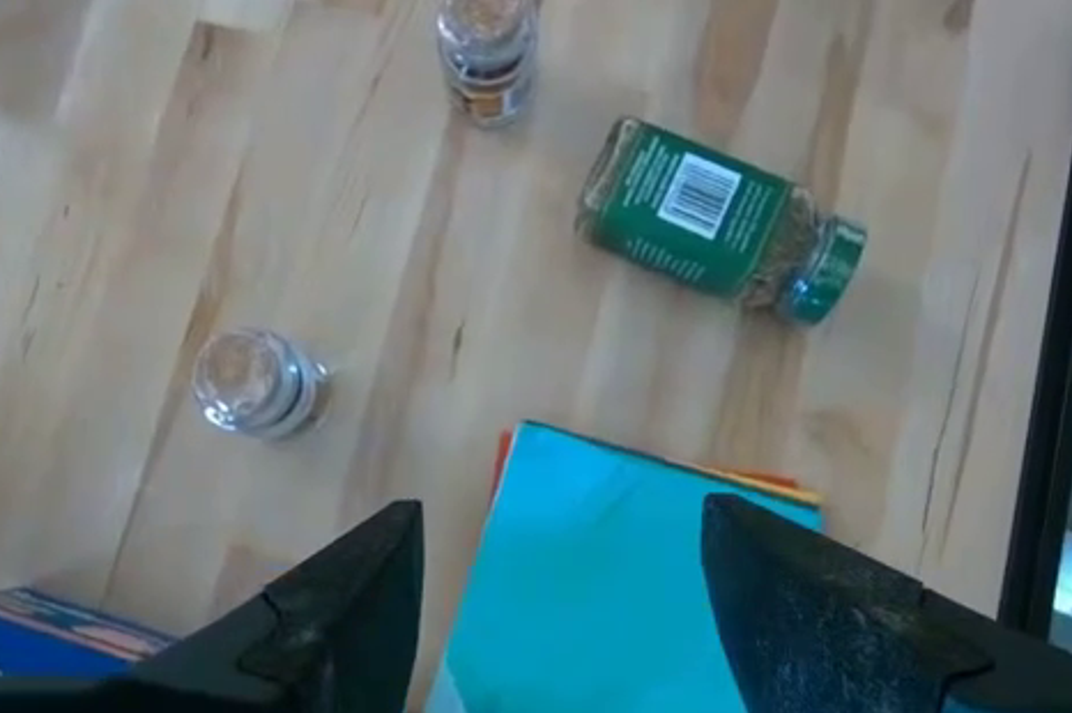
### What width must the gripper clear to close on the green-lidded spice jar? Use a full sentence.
For the green-lidded spice jar, the width is 0.05 metres.

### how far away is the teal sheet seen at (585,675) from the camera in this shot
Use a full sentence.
The teal sheet has a depth from the camera of 0.29 metres.

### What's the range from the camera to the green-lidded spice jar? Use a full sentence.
The estimated depth of the green-lidded spice jar from the camera is 0.29 metres.

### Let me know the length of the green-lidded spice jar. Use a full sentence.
The overall length of the green-lidded spice jar works out to 0.11 metres.

